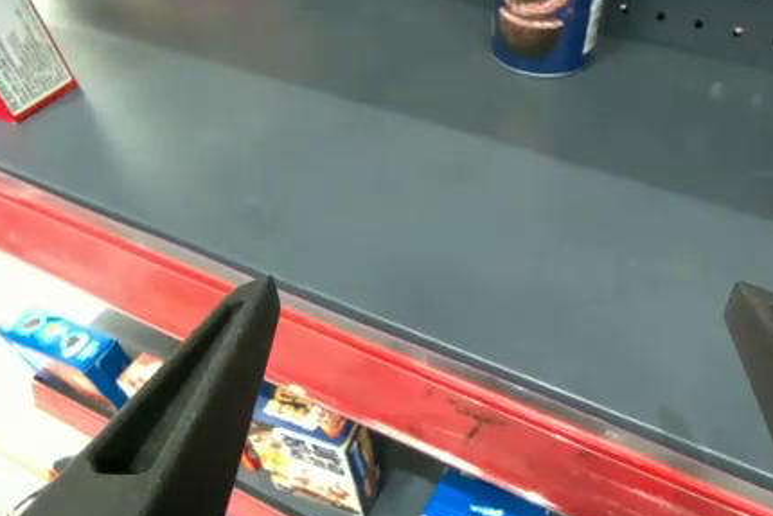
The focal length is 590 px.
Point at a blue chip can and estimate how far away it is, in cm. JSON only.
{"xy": [545, 22], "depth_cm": 34.8}
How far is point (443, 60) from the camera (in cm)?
38.1
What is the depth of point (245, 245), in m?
0.283
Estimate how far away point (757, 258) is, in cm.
28.8
